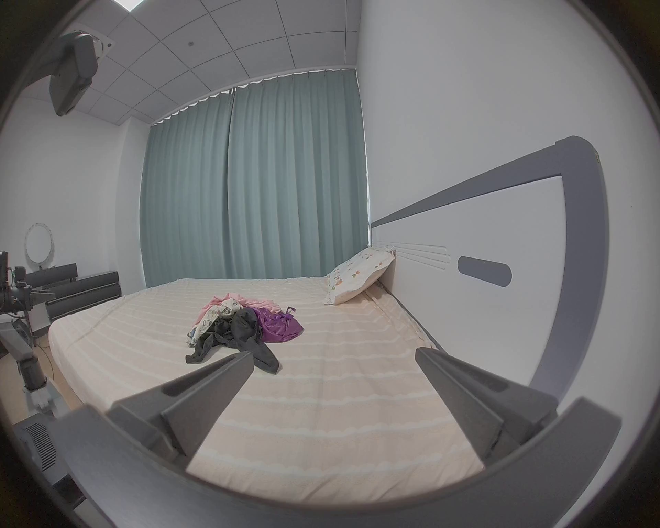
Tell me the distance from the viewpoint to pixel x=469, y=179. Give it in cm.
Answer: 30.2 centimetres
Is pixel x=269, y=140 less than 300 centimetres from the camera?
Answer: yes
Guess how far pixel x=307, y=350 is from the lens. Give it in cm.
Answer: 52.0 centimetres
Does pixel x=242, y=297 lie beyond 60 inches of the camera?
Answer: no
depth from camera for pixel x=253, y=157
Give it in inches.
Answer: 69.0 inches
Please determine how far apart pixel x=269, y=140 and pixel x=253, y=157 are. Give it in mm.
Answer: 267 millimetres
